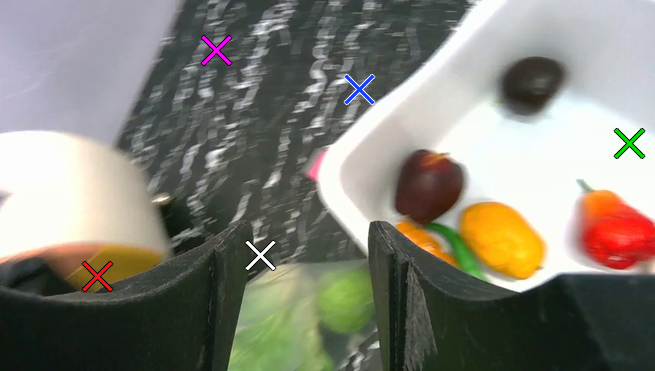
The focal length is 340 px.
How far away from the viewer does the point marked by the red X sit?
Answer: 14.6 inches
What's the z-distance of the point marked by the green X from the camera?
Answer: 14.0 inches
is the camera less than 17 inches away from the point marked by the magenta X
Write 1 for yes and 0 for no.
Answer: 0
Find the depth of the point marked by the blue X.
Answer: 19.6 inches
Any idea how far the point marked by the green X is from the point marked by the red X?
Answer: 23.6 inches
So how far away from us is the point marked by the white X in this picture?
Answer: 18.7 inches
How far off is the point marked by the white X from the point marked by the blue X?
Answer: 11.1 inches
